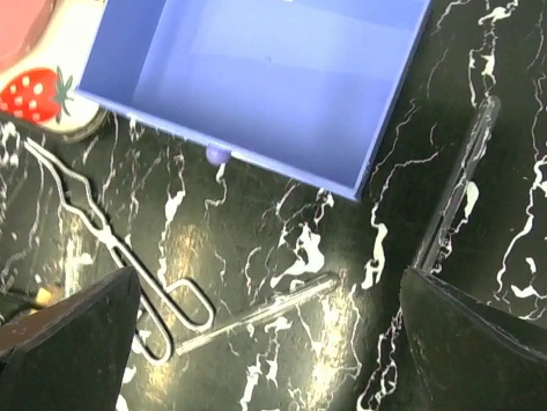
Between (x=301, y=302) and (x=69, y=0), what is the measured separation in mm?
347

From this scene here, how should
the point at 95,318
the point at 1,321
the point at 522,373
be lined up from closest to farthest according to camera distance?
1. the point at 522,373
2. the point at 95,318
3. the point at 1,321

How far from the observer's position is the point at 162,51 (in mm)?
400

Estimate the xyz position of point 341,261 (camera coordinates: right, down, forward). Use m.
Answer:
(0.054, 0.044, 0.359)

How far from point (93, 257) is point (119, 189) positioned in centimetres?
6.7

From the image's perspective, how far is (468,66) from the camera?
1.130ft

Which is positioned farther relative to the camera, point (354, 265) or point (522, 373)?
point (354, 265)

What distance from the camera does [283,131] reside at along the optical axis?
37.0cm

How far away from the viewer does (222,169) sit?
1.267 ft

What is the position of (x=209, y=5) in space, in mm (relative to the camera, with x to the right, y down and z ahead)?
(-55, -171, 391)

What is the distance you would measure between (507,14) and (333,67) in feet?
0.438

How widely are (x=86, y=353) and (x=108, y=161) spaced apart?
33.4cm

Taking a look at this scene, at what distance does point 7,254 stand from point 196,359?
0.215 metres

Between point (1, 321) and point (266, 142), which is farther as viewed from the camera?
point (1, 321)

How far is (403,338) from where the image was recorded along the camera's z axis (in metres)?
0.345

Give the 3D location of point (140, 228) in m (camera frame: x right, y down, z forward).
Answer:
(-0.118, 0.021, 0.401)

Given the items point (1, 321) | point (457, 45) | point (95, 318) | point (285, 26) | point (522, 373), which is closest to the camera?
point (522, 373)

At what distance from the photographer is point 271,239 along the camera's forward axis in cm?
37.3

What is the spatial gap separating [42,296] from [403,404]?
0.321 m

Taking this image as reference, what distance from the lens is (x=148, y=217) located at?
15.75 inches

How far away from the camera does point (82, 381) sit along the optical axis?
10.3cm

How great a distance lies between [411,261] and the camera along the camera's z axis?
0.347 metres

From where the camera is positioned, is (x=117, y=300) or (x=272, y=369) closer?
(x=117, y=300)
